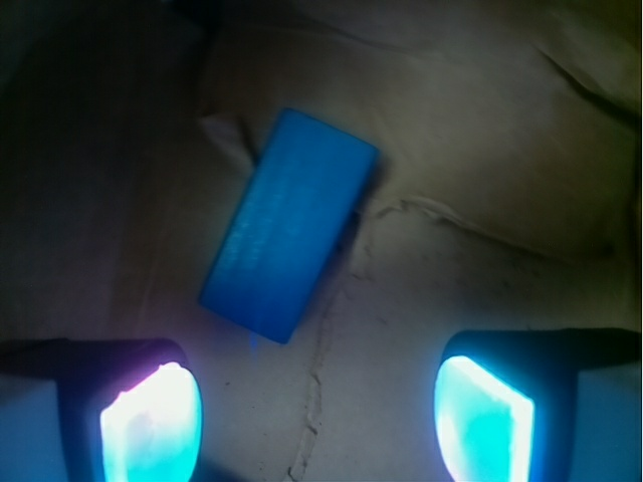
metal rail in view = no
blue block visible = yes
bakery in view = no
